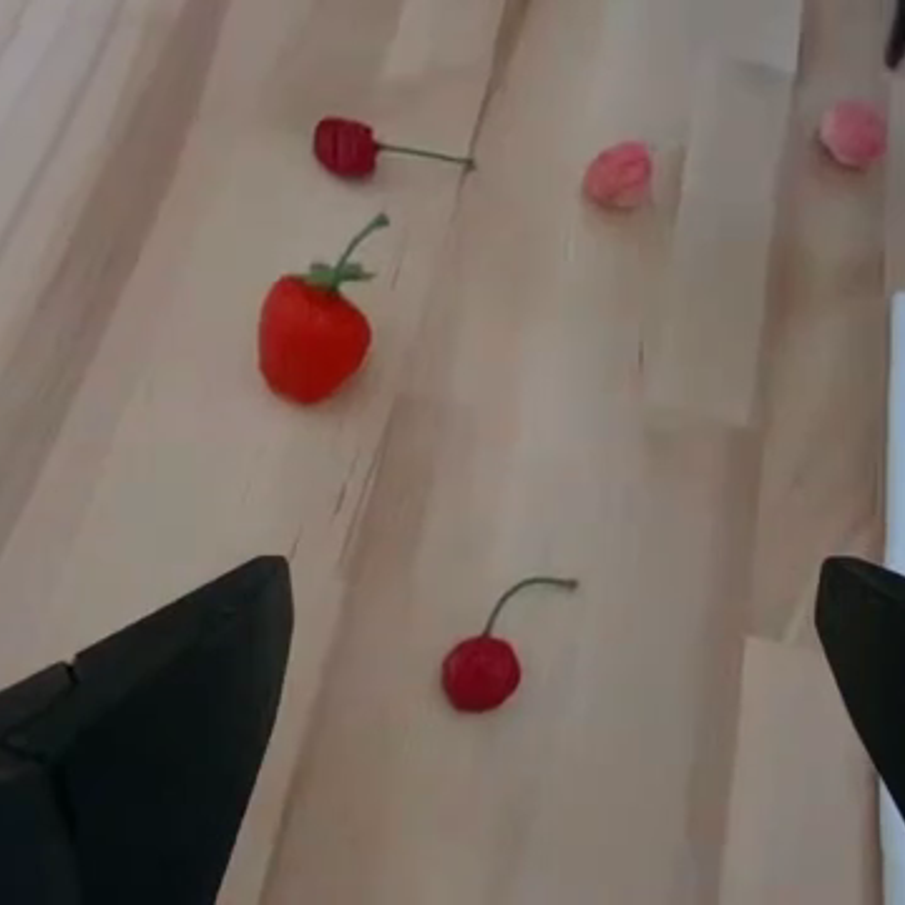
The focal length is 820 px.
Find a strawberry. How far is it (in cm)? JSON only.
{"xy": [312, 323], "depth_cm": 27.7}
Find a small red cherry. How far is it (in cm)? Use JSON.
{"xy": [481, 662], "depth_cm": 26.0}
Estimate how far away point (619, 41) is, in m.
0.384
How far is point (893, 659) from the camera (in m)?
0.090
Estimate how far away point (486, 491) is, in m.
0.294
